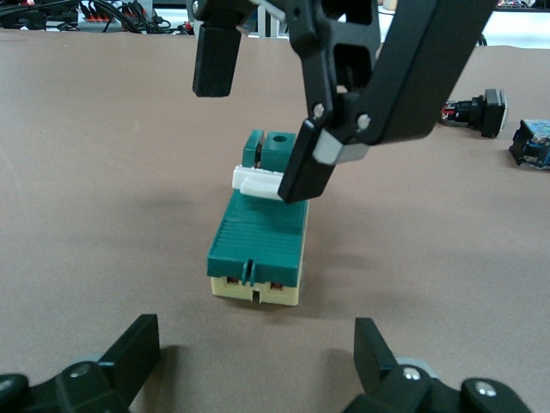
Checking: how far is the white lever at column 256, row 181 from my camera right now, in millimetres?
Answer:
170 millimetres
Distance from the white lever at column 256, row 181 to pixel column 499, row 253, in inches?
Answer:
6.1 inches
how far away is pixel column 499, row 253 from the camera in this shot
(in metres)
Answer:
0.203 metres
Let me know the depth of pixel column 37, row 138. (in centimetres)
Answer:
31.3 centimetres
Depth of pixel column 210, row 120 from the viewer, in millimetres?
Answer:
352 millimetres
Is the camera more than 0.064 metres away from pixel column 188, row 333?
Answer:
yes
